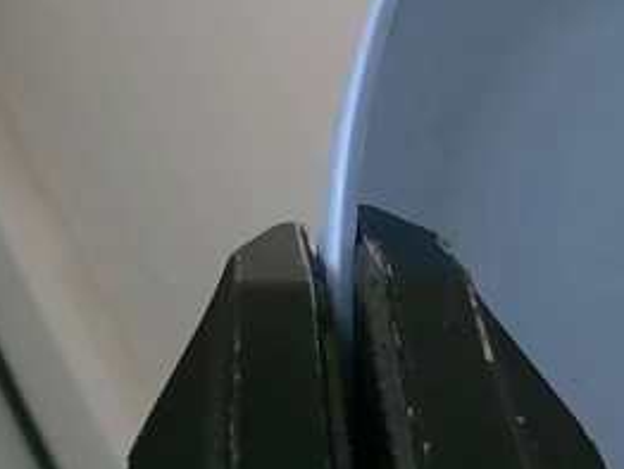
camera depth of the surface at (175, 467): 6.5 centimetres
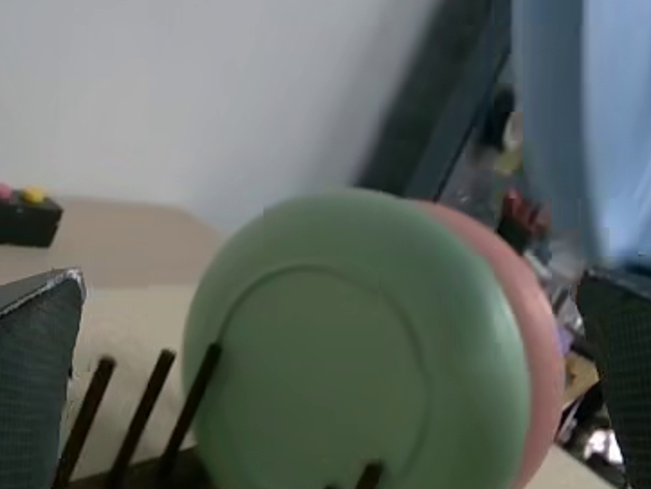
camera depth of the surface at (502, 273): 33.2 centimetres
